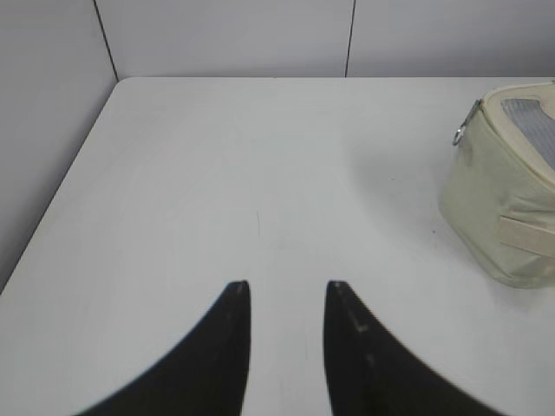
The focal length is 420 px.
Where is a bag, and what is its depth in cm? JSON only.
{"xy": [503, 208], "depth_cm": 35.8}
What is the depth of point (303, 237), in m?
0.45
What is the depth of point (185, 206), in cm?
48.0
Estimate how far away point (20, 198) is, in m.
0.46
